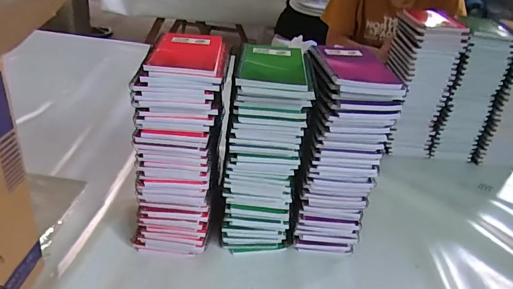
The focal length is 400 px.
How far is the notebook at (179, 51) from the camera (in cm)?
49.3
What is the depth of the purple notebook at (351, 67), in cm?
50.4
